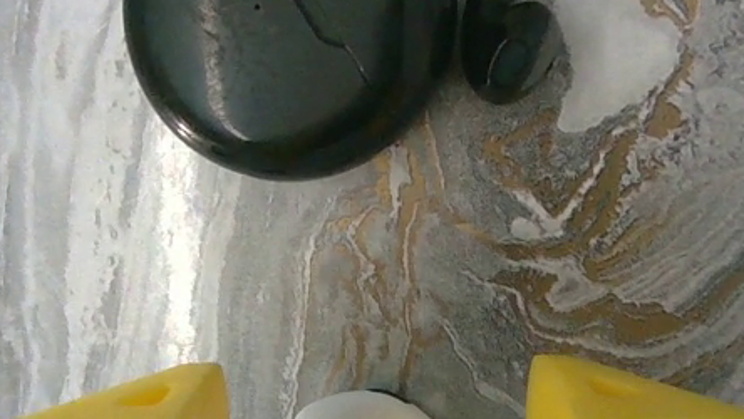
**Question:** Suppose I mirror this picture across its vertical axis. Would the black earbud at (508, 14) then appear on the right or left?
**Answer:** left

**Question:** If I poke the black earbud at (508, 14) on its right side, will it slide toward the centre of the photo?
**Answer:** yes

